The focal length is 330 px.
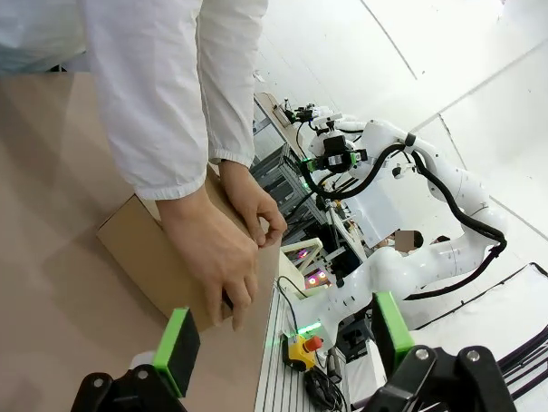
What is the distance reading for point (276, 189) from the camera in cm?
297.5

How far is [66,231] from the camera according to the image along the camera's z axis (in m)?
0.321

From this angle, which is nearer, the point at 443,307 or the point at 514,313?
the point at 514,313

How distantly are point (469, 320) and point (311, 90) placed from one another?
3.053 meters

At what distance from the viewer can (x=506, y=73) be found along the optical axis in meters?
3.314

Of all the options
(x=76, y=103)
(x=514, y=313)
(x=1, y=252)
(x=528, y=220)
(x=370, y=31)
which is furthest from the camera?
(x=370, y=31)

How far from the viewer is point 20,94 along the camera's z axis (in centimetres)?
34.0

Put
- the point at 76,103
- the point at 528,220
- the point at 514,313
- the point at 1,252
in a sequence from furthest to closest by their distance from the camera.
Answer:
1. the point at 528,220
2. the point at 514,313
3. the point at 76,103
4. the point at 1,252

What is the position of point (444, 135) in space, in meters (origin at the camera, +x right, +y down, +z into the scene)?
(2.159, -0.903, 3.739)

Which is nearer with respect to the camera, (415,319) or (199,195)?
(199,195)

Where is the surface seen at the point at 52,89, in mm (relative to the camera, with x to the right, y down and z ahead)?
(-346, -183, 409)

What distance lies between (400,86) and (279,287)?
3.449 metres

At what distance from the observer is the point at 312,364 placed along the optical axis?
0.823 metres

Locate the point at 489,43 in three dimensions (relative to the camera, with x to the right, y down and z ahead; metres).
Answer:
(2.753, -2.111, 3.215)

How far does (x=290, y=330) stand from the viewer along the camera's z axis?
0.954 meters

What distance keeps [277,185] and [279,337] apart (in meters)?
2.164

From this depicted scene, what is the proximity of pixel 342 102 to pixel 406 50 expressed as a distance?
1.052 m

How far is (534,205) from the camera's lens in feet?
8.913

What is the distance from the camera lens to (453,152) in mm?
3792

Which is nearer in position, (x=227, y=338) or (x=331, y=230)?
(x=227, y=338)

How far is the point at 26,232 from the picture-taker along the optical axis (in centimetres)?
26.9

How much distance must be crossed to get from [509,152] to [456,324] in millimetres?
2726

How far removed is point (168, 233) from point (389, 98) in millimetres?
3950
